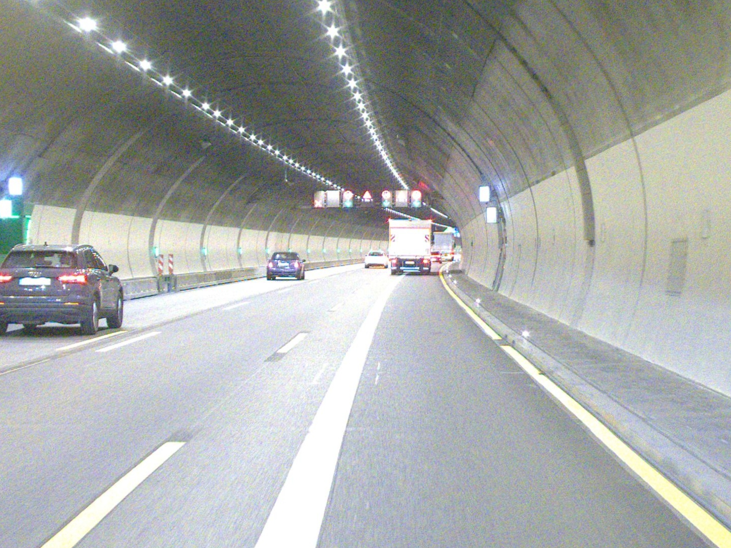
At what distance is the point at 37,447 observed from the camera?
1417 cm

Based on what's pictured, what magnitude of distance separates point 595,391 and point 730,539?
8.60 meters

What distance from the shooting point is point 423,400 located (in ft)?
59.0

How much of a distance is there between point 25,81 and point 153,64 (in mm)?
8071

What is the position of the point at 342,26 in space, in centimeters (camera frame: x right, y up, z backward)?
(-62, 670, -4791)

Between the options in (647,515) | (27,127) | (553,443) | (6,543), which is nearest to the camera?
(6,543)

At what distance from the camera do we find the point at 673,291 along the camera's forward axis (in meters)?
22.7

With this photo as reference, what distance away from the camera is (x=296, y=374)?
71.7 ft

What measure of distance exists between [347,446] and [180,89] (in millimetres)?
50699

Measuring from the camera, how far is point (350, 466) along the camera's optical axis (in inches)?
502

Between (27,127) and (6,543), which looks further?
(27,127)

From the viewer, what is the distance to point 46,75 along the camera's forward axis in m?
49.8

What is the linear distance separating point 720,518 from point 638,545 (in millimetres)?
1193

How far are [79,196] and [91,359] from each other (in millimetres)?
43513

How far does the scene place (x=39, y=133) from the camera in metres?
55.2

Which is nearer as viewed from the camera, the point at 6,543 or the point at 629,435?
the point at 6,543

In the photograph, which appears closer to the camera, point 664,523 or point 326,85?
point 664,523

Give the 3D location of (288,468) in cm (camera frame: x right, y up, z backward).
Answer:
(-56, -139, -1265)

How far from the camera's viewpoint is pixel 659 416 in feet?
50.0

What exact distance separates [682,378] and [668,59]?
155 inches

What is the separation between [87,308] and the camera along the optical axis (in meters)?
28.7

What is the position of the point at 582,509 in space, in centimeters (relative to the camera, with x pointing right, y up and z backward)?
(131, -141, -1057)

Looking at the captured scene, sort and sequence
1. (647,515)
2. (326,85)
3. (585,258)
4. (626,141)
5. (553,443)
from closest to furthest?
(647,515)
(553,443)
(626,141)
(585,258)
(326,85)
